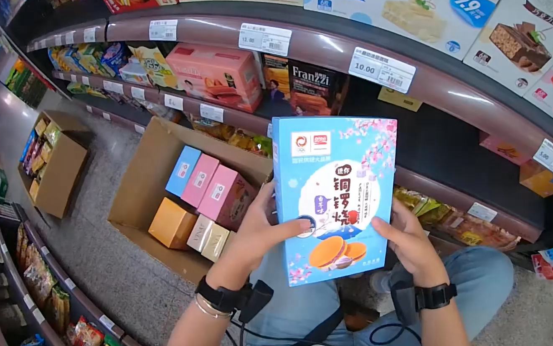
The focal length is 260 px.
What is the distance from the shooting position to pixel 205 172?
782 millimetres

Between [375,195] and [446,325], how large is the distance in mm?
234

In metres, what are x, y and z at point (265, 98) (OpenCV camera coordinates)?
(-0.032, -0.184, 0.623)

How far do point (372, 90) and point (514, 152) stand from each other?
43.5 cm

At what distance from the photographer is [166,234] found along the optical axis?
0.71m

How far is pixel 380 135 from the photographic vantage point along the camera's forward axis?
307 mm

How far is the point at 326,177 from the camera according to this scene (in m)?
0.31

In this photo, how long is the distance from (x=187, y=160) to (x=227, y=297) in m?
0.57

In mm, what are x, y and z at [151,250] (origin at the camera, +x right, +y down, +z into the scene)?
(-361, 201, 643)

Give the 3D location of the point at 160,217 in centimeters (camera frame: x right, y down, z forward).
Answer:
(-36.3, 12.6, 73.1)

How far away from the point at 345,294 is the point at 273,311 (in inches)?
22.93

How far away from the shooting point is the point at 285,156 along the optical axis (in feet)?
0.98

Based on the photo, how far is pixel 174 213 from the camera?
734 mm

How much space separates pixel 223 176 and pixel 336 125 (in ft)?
1.72

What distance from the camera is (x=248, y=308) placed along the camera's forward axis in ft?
1.12

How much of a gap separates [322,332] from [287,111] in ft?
1.66

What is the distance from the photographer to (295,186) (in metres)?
0.31

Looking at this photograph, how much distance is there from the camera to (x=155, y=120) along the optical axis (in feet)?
2.14
